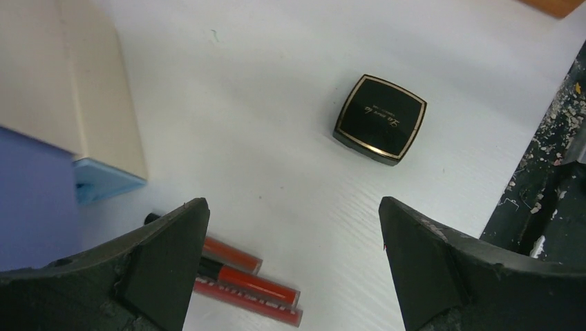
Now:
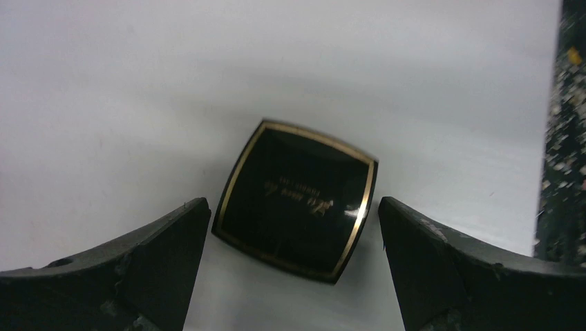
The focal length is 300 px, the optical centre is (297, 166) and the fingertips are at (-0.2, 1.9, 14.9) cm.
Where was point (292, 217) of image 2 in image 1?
[378, 124]
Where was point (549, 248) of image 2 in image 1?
[520, 191]
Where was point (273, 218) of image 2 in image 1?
[368, 123]
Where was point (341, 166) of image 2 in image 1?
[407, 103]
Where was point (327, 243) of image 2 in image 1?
[397, 141]
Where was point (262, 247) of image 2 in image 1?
[362, 139]
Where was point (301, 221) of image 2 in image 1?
[384, 127]
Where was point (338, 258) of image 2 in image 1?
[402, 149]
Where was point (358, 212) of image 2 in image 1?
[414, 127]
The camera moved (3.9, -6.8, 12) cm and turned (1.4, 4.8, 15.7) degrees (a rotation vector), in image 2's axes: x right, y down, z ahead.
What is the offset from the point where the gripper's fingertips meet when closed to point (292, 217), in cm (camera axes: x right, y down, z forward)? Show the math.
Same point in image 1: (378, 124)
Lens distortion: small
Corrected for the turn = (378, 124) rotated by (-1.4, -4.8, -15.7) degrees = (339, 115)
Disparity in y = 115 - 217 = -102 px
Pixels from centre = 115 - 166 = -51 px
Depth = (focal length × move down - pixels from centre × move ahead) / disparity = (300 × (-6.8) - (-51) × 12) / (-102) = (-2040 - (-612)) / (-102) = -1428 / (-102) = 14.0 cm
Right of the camera = (x - centre x) × depth / focal length = (292 - 297) × 14.0 / 300 = -0.2 cm
Down from the camera = (y - centre y) × depth / focal length = (217 - 166) × 14.0 / 300 = 2.4 cm
Offset = (right, down, depth) - fingertips = (-0.2, 2.4, 14.0) - (-0.2, 1.9, 14.9) = (0.0, 0.5, -0.9) cm
Between the fingers? yes
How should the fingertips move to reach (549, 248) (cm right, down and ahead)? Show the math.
Same point in image 1: (520, 191)
Lens distortion: small
Corrected for the turn = (520, 191) rotated by (-1.4, -4.8, -15.7) degrees = (483, 142)
Disparity in y = 142 - 248 = -106 px
Pixels from centre = 142 - 166 = -24 px
Depth = (focal length × move down - pixels from centre × move ahead) / disparity = (300 × (-6.8) - (-24) × 12) / (-106) = (-2040 - (-288)) / (-106) = -1752 / (-106) = 16.5 cm
Right of the camera ≈ 14.1 cm
Down from the camera ≈ 4.6 cm
Offset = (right, down, depth) - fingertips = (14.1, 4.6, 16.5) - (-0.2, 1.9, 14.9) = (14.3, 2.7, 1.6) cm
Between the fingers? no
